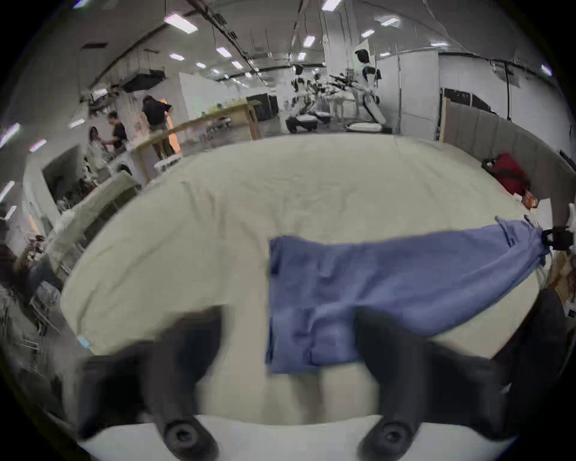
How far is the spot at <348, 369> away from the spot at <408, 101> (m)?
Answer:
3.657 metres
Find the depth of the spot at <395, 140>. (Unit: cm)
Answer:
74.7 centimetres
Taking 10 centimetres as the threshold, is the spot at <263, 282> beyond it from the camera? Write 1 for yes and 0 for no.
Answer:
1
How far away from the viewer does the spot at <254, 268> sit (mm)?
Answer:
226 millimetres
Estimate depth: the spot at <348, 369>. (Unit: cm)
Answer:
12.0 centimetres
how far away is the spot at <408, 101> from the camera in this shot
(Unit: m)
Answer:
1.932 metres
